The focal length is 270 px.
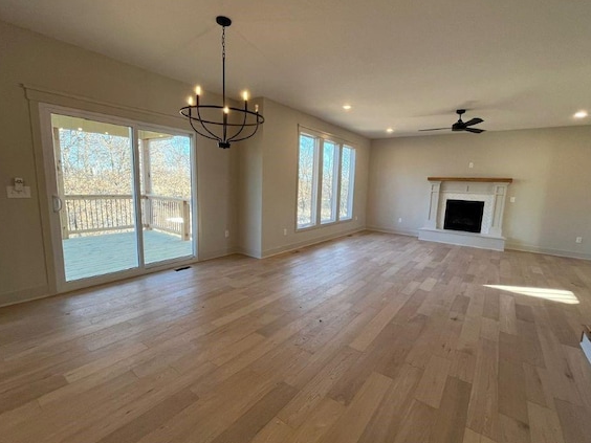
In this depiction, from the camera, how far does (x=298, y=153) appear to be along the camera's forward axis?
5324mm

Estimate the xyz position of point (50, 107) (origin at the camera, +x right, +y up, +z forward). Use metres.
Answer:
(-2.56, 1.20, 3.01)

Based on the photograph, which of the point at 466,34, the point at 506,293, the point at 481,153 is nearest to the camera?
the point at 466,34

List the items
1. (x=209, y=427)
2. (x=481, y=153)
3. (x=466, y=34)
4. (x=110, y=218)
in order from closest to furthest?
1. (x=209, y=427)
2. (x=466, y=34)
3. (x=110, y=218)
4. (x=481, y=153)

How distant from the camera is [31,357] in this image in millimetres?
2106

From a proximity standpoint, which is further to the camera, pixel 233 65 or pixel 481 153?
pixel 481 153

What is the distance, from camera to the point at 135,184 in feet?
12.3

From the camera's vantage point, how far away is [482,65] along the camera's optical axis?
9.54 feet

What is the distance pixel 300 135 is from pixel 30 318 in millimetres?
4569

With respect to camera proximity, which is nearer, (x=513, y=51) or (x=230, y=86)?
(x=513, y=51)

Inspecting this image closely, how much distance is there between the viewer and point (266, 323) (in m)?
2.65

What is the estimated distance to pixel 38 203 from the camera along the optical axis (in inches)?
119

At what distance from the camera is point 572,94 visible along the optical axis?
357cm

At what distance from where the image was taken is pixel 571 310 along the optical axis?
3016 millimetres

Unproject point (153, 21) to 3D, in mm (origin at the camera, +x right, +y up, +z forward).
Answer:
(-1240, 1762, 2490)

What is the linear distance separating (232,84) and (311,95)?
3.94ft

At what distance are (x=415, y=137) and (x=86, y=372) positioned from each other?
7.70 meters

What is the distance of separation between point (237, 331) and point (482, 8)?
3.27 m

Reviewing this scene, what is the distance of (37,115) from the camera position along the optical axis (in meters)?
2.93

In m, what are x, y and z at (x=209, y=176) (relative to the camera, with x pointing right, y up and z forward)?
(-1.40, 0.74, 4.58)

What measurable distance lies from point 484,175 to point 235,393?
23.0 feet

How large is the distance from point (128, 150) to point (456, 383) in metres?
4.31

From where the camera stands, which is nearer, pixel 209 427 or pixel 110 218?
pixel 209 427
